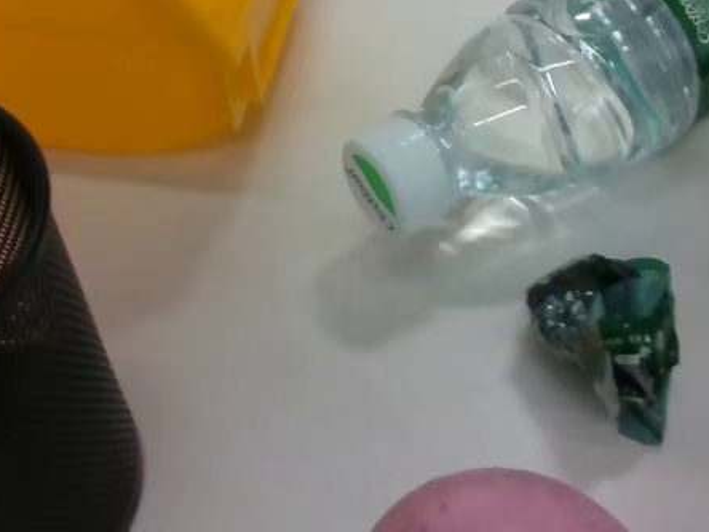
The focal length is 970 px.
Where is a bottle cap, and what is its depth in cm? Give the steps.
Position in the image: (395, 165)
Opposite edges: (374, 129), (427, 224)
Apparent size = √((427 − 374)² + (224 − 129)²) = 109 px
Real size ≈ 3.0 cm
Distance from the camera = focal length × real size ÷ apparent size = 970 × 3.0 ÷ 109 = 26.7 cm
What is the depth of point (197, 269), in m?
0.295
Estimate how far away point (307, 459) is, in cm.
24.9
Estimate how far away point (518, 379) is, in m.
0.260
